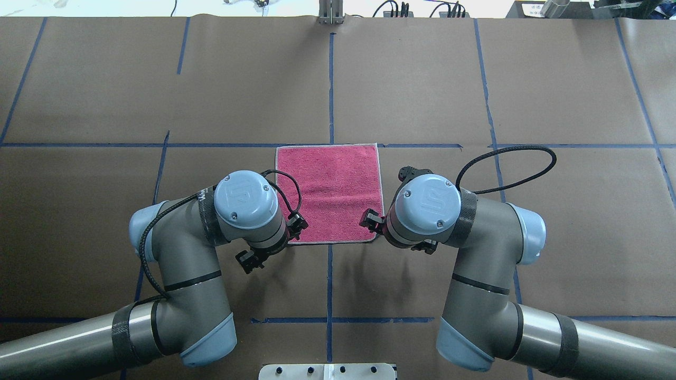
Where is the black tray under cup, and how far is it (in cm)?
(520, 9), 110.1 cm
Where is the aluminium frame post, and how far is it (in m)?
(330, 11), 0.989 m
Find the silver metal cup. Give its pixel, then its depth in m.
(552, 9), 1.081 m
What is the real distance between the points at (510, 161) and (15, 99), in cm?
124.1
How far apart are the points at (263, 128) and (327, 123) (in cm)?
15.8
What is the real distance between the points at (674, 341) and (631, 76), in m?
0.656
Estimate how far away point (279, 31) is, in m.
1.024
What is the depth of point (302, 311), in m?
0.762
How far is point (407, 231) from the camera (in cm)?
51.5
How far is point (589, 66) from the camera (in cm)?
98.2
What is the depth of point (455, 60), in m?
0.989
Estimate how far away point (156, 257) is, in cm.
49.3
